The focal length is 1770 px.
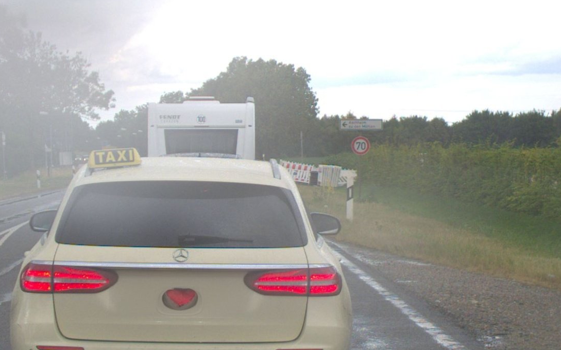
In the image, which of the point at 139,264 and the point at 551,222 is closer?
the point at 139,264

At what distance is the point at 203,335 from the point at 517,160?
3760 cm

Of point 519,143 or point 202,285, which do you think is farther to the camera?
point 519,143

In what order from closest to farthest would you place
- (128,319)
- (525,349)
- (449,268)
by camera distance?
(128,319), (525,349), (449,268)

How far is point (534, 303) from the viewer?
19.0 meters

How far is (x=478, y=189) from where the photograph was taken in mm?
52401

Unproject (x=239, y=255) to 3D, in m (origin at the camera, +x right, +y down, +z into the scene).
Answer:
(-0.20, 0.40, 8.71)

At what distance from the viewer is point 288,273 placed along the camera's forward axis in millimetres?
8694

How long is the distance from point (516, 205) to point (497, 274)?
22.9 metres

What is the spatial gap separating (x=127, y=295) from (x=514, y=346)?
649 centimetres

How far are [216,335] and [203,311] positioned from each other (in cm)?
14

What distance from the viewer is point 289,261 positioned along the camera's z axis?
871 centimetres

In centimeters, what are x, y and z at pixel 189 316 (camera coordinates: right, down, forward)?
(-45, 69, 868)

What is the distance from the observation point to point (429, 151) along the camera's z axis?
64820 millimetres

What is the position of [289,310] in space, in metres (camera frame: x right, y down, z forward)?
(0.04, 0.66, 8.70)

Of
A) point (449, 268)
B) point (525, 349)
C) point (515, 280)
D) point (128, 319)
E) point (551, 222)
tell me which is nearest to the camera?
point (128, 319)

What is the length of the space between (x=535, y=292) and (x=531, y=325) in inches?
145

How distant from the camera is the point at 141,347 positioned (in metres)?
8.65

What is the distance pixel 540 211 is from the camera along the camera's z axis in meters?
42.5

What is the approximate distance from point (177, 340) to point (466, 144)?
151 feet

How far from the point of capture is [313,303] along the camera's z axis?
8670 mm

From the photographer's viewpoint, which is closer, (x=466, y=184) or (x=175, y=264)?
(x=175, y=264)

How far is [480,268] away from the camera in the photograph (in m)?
23.3
